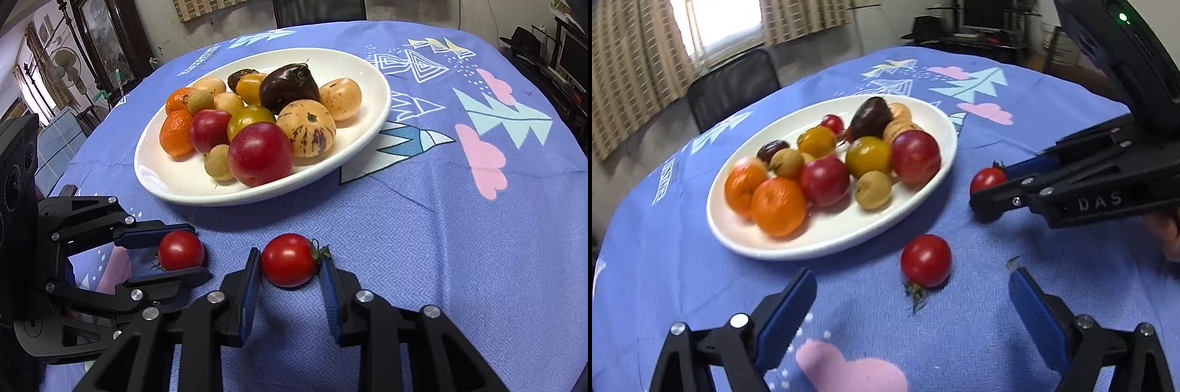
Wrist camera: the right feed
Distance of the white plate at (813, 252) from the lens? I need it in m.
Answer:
0.130m.
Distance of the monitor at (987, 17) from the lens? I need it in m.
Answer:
1.279m.
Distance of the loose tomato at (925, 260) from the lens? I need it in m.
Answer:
0.135m.
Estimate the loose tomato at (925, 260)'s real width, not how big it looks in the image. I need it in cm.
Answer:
3.0cm.
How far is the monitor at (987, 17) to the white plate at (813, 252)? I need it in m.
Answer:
1.779m.
